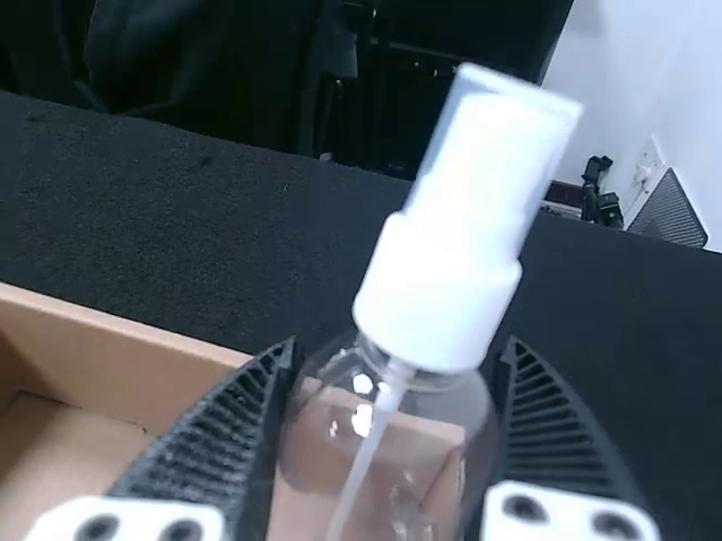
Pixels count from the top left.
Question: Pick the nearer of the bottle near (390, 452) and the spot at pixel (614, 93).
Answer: the bottle near (390, 452)

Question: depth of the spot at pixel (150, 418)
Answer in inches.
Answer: 7.2 inches

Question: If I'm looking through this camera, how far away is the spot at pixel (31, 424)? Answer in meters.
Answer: 0.180 meters

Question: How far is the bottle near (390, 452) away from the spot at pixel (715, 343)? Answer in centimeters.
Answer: 21.6 centimeters

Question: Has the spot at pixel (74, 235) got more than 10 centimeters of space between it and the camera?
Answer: yep

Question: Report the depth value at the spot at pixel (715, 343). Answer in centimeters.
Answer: 24.3 centimeters

